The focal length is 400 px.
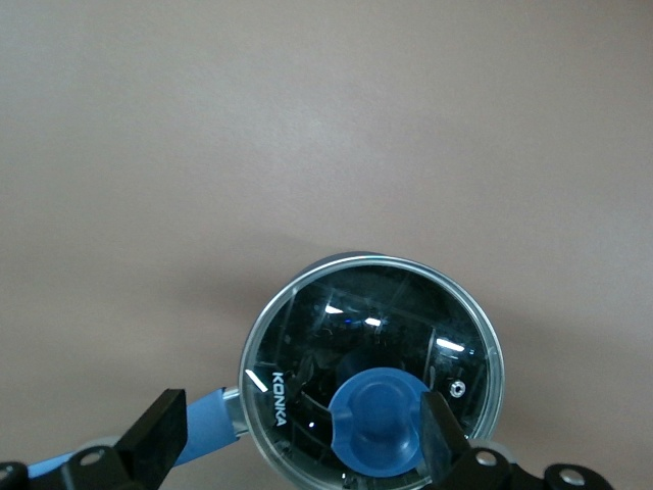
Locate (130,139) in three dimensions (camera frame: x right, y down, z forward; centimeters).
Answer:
(-16.4, -9.0, 32.2)

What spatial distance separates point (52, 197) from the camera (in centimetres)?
32.5

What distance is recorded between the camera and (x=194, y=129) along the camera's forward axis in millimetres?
322

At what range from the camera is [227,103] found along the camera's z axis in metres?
0.32

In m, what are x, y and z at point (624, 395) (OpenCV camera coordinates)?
(0.264, 0.130, 0.350)

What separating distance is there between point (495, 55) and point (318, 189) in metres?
0.18

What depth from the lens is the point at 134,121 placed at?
0.32 meters

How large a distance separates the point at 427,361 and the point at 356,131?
18.8cm

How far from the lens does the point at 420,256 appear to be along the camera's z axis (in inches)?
13.19

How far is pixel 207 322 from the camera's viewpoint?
0.34m

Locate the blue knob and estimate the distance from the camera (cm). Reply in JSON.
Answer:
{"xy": [379, 422], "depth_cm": 21.3}

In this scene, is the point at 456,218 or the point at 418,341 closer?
the point at 418,341

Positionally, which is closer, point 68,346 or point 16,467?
point 16,467

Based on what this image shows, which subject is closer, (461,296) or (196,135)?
(461,296)

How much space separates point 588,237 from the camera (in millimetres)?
336

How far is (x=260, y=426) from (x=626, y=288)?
0.33 metres

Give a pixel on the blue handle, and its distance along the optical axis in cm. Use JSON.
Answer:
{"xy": [209, 424], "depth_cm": 26.6}

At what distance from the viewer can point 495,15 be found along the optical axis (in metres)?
0.32

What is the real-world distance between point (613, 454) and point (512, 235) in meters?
0.22
